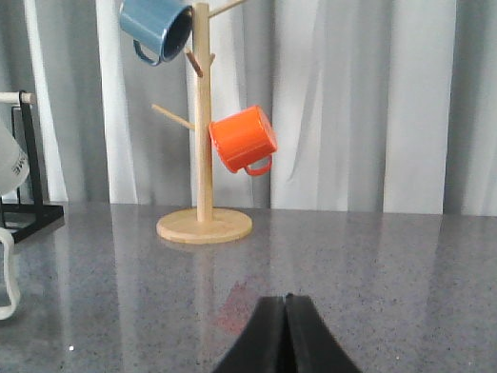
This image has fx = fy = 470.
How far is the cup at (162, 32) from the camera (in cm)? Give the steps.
Real size ≈ 7.7 cm
Endpoints: (127, 32), (189, 32)
Size in pixels = 189 - 127 = 62 px
Depth = focal length · real size / size in pixels = 470 · 7.7 / 62 = 58.4 cm
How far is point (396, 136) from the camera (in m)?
0.73
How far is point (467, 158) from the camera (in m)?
0.74
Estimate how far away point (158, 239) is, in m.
0.62
